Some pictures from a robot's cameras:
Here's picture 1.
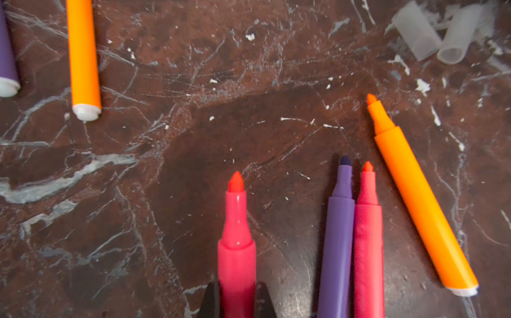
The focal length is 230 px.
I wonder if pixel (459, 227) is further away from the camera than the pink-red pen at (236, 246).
Yes.
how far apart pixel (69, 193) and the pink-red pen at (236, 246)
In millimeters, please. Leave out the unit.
125
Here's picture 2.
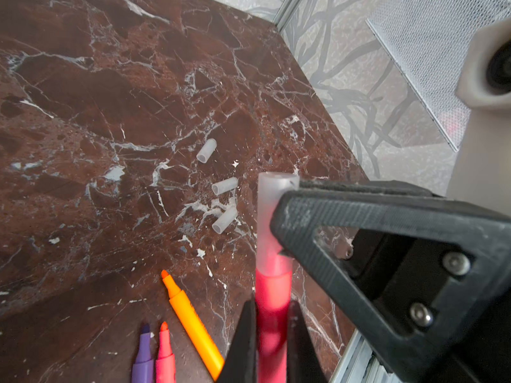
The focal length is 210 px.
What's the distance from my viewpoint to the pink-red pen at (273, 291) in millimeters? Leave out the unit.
83
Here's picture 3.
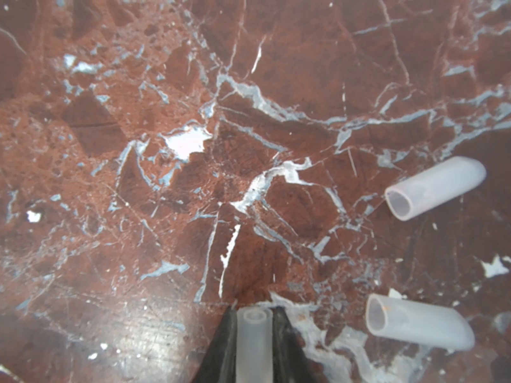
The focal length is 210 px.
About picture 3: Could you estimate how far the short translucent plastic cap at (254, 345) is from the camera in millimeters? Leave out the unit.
91
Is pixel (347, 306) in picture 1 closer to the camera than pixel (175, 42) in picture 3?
No.
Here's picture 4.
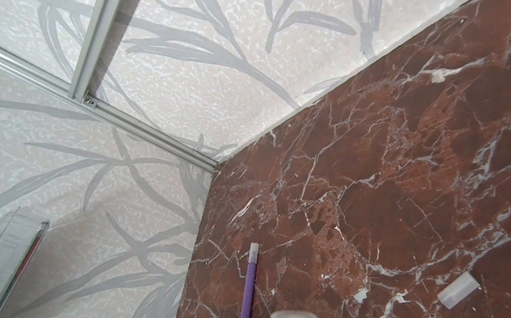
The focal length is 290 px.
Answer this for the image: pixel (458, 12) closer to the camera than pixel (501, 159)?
No.
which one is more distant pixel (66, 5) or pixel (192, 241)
pixel (192, 241)
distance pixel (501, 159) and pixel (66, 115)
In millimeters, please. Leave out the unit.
895
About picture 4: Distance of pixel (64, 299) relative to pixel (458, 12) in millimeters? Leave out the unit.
899
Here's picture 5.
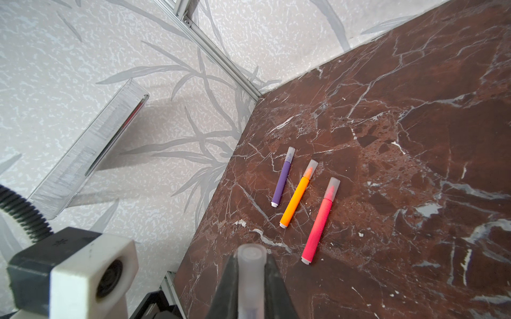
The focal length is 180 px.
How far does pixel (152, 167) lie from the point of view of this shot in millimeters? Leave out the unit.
591
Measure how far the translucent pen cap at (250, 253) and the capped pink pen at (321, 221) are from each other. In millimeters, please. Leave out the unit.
230
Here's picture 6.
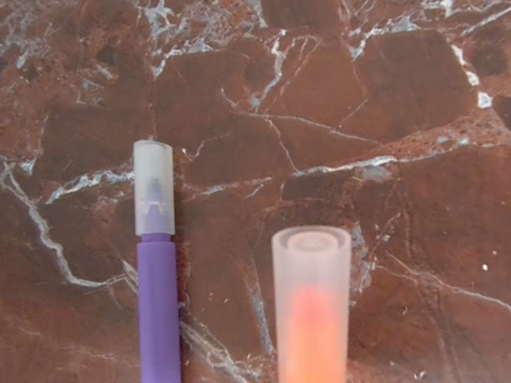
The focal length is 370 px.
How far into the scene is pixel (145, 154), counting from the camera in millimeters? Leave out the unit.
165
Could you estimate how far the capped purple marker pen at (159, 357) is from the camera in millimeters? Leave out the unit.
149
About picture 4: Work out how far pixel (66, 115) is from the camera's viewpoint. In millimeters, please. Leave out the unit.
800
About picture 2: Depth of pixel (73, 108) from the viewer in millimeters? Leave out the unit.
252
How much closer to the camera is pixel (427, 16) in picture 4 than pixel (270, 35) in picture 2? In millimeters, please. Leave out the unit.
162
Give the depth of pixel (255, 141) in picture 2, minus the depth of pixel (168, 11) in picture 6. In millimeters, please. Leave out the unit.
206
